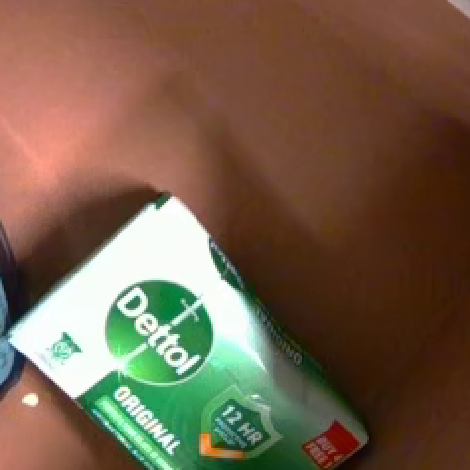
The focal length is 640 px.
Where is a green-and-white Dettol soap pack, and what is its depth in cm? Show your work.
Location: (153, 334)
Edges: (121, 441), (268, 315)
Size in the image = √((268 − 121)² + (441 − 315)²) = 194 px
Physical size ≈ 5.2 cm
Distance from the camera = focal length × physical size / size in the image = 640 × 5.2 / 194 = 17.2 cm
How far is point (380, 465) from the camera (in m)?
0.17
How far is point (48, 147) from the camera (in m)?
0.17
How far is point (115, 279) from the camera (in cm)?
15.9
